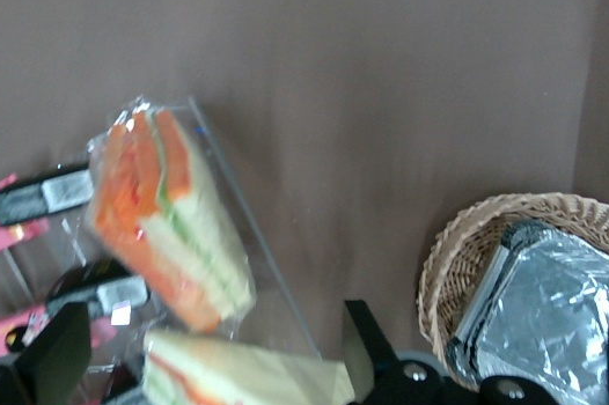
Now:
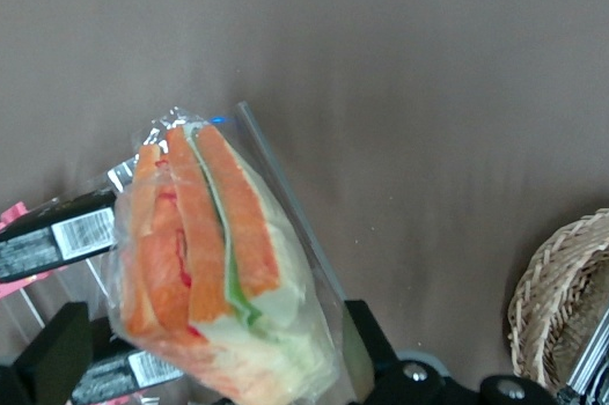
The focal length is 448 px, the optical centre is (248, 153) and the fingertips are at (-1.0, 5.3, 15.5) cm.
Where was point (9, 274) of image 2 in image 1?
[7, 220]
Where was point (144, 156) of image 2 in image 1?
[115, 131]
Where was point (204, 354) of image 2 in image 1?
[146, 250]
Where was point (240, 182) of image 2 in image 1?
[178, 143]
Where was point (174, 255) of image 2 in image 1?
[128, 186]
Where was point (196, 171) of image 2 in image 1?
[150, 138]
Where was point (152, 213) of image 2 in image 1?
[117, 165]
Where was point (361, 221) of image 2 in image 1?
[298, 204]
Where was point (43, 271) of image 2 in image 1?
[32, 221]
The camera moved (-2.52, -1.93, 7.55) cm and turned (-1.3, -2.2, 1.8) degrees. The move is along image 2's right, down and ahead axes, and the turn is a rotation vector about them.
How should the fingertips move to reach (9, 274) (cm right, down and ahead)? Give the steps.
In image 1: (7, 220)
Lens distortion: small
Corrected for the turn = (7, 220) rotated by (1.3, 2.2, -1.8) degrees = (31, 216)
Disparity in y = 216 − 274 = -58 px
Pixels from centre = 216 − 153 = 63 px
Depth = (focal length × move down − pixels from centre × move ahead) ÷ disparity = (448 × (-1.93) − 63 × 7.55) ÷ (-58) = (-864.64 − 475.65) ÷ (-58) = -1340.29 ÷ (-58) = 23.1 cm
Right of the camera = (x − centre x) × depth ÷ focal length = (9 − 248) × 23.1 ÷ 448 = -12.3 cm
Down from the camera = (y − centre y) × depth ÷ focal length = (274 − 153) × 23.1 ÷ 448 = 6.2 cm
From the fingertips = (right, down, depth) − fingertips = (-12.3, 6.2, 23.1) − (-1.0, 5.3, 15.5) = (-11.3, 0.9, 7.6) cm
Between the fingers? no
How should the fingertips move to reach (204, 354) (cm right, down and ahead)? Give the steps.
In image 1: (146, 250)
Lens distortion: small
Corrected for the turn = (146, 250) rotated by (1.3, 2.2, -1.8) degrees = (167, 242)
Disparity in y = 242 − 354 = -112 px
Pixels from centre = 242 − 153 = 89 px
Depth = (focal length × move down − pixels from centre × move ahead) ÷ disparity = (448 × (-1.93) − 89 × 7.55) ÷ (-112) = (-864.64 − 671.95) ÷ (-112) = -1536.59 ÷ (-112) = 13.7 cm
Right of the camera = (x − centre x) × depth ÷ focal length = (204 − 248) × 13.7 ÷ 448 = -1.3 cm
Down from the camera = (y − centre y) × depth ÷ focal length = (354 − 153) × 13.7 ÷ 448 = 6.1 cm
From the fingertips = (right, down, depth) − fingertips = (-1.3, 6.1, 13.7) − (-1.0, 5.3, 15.5) = (-0.3, 0.8, -1.8) cm
Between the fingers? yes
